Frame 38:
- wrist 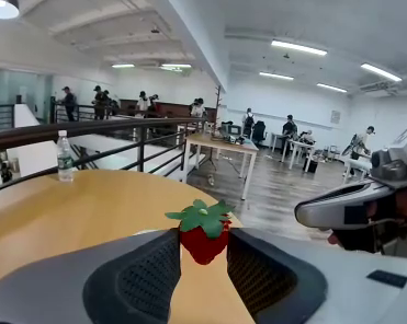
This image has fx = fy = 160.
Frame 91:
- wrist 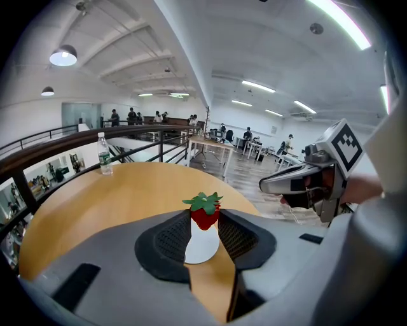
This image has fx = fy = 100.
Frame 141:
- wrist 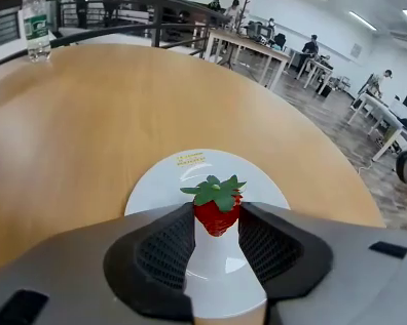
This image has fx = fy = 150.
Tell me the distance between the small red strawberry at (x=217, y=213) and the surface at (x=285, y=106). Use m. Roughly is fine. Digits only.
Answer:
0.4
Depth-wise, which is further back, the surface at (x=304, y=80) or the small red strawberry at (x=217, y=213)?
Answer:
surface at (x=304, y=80)
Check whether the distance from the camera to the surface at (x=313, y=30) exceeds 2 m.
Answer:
Yes
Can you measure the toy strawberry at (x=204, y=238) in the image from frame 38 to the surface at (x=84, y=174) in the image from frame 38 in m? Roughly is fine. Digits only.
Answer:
0.9
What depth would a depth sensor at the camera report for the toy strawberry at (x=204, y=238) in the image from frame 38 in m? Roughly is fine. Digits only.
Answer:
0.1
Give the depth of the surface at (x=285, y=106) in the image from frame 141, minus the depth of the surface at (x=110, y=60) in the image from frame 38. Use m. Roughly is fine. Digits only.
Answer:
-5.2
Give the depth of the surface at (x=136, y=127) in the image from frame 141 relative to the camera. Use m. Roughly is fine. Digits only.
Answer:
0.2
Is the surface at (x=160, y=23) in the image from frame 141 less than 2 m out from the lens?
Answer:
Yes
